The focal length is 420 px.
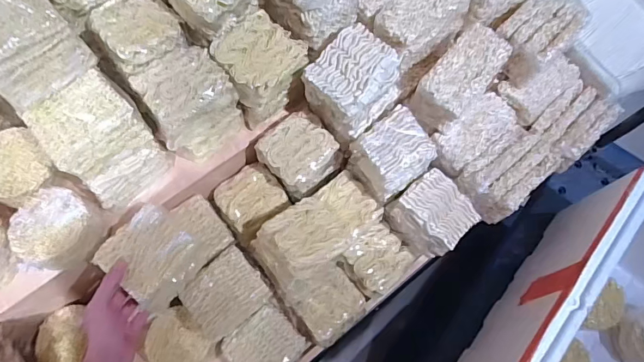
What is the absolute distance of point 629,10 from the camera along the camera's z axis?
878mm

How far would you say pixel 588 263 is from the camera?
2.082 feet

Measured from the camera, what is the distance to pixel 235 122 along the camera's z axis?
0.748 meters

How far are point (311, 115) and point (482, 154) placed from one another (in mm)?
320

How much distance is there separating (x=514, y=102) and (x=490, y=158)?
0.125 m

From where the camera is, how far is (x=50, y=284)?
26.96 inches

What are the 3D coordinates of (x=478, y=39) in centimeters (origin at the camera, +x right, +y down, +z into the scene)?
(26.8, -24.2, 72.7)

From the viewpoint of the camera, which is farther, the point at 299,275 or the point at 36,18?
the point at 299,275

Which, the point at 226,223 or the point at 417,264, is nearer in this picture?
the point at 226,223

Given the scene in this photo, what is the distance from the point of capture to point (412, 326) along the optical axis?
1375mm

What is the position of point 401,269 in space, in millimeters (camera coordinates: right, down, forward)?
(152, 170, 814)

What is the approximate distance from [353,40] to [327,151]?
0.189 m

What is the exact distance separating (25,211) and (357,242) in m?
0.551

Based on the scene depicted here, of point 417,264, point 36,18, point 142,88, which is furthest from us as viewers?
point 417,264

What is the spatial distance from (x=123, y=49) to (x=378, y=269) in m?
0.572

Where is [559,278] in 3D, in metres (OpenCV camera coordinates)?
(0.381, 0.157, 0.681)

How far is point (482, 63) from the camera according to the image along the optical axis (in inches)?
28.19

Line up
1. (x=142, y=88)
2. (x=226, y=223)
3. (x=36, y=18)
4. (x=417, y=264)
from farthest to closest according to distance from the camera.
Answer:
(x=417, y=264) → (x=226, y=223) → (x=142, y=88) → (x=36, y=18)

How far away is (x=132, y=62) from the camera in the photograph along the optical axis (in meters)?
0.636

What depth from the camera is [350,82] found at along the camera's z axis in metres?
0.650

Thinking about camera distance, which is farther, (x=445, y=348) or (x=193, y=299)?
(x=445, y=348)

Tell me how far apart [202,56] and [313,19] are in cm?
17.9

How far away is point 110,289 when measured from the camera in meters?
0.589
